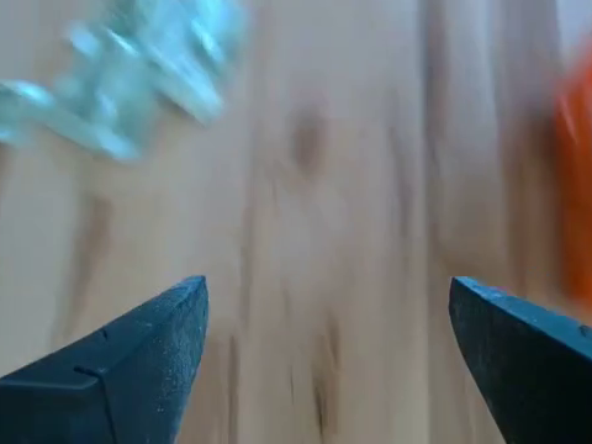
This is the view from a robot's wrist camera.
### What is the depth value of the surface at [533, 128]?
About 23.1 cm.

### Depth of the surface at [452, 237] from the viewer?
About 21.2 cm.

### Which of these two is further from the camera: the surface at [450, 63], the surface at [82, 243]?
The surface at [450, 63].

### Camera distance of the surface at [79, 37]?
About 22.0 cm.

### Range to the surface at [144, 136]?
About 21.2 cm.

### Work out how far the surface at [453, 64] is from the camera's viewpoint.
About 23.7 cm.

### I need the actual distance from the surface at [453, 64] to the surface at [144, 136], not the on-screen one.
About 18.1 cm.

